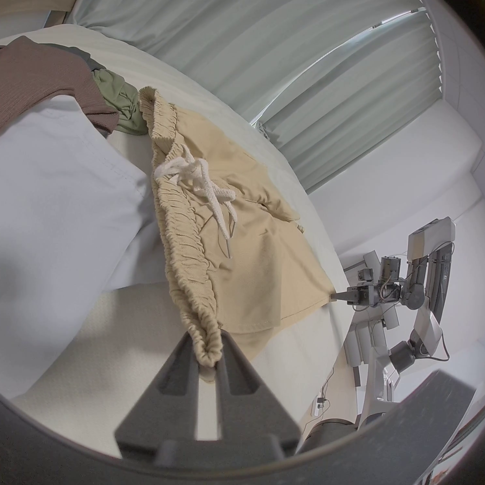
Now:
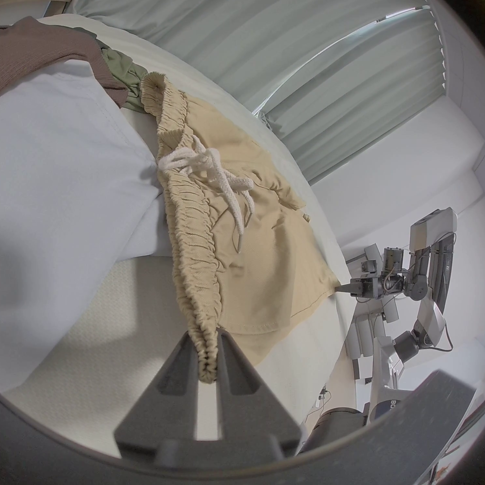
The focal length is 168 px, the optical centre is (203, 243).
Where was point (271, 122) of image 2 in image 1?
[269, 132]
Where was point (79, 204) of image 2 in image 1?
[70, 243]
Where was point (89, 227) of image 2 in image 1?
[80, 262]
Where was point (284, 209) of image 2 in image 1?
[275, 220]
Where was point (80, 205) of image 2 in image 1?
[71, 243]
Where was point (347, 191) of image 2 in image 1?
[345, 198]
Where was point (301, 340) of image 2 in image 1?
[288, 354]
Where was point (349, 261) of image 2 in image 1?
[347, 269]
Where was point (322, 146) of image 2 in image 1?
[320, 154]
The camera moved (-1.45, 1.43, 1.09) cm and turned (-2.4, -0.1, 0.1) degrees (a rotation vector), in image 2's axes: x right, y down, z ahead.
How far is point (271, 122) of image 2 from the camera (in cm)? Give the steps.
In image 1: (269, 132)
Lens distortion: too large to triangulate
Estimated depth ≈ 116.6 cm
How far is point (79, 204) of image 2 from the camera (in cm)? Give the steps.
In image 1: (70, 243)
Lens distortion: too large to triangulate
Estimated depth ≈ 6.3 cm
